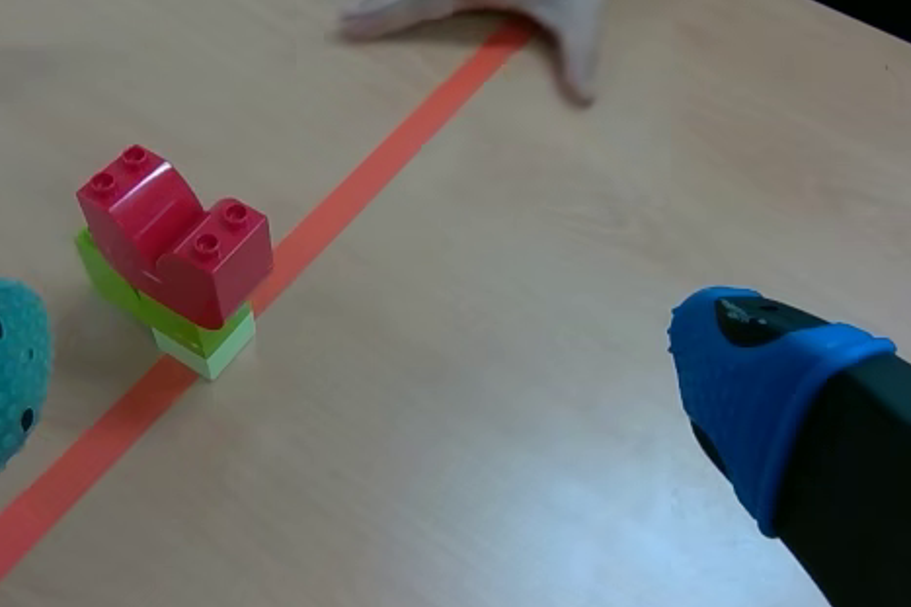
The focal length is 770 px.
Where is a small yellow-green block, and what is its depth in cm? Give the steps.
Pixel: (112, 285)
Opposite edges: (75, 240), (138, 317)
Apparent span = sqrt((138 - 75)**2 + (317 - 240)**2) = 99 px
True span ~ 4.3 cm
Distance = focal length * true span / apparent span = 770 * 4.3 / 99 = 33.4 cm
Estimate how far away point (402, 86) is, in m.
0.470
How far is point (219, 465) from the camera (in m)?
0.330
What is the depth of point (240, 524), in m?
0.318
